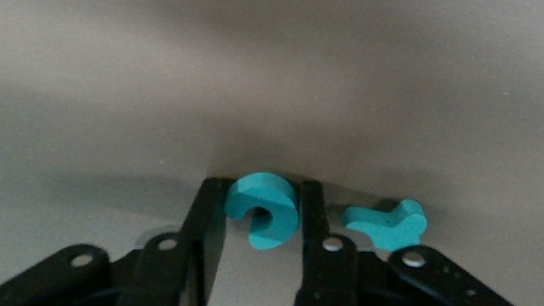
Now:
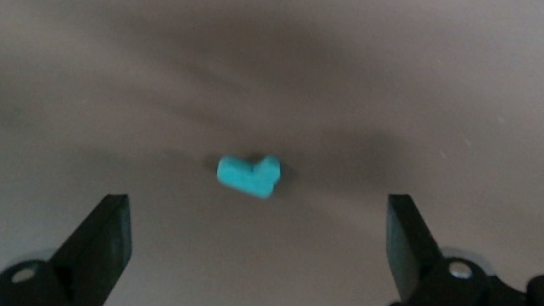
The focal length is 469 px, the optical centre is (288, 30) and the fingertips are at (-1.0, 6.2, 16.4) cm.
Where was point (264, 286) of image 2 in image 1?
out of view
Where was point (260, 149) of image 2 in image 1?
[392, 194]
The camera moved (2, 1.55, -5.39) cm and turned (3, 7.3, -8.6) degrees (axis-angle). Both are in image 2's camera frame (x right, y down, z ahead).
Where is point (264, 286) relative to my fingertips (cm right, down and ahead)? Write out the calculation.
In image 1: out of view, so can't triangulate
Estimated depth ≈ 22.5 cm
Right of the camera = (x - centre x) · depth / focal length = (264 - 288) · 22.5 / 469 = -1.2 cm
Down from the camera = (y - centre y) · depth / focal length = (286 - 30) · 22.5 / 469 = 12.3 cm
Offset = (right, down, depth) - fingertips = (-1.2, 12.3, 22.5) - (-1.0, 6.2, 16.4) = (-0.2, 6.1, 6.1) cm
Between the fingers? no
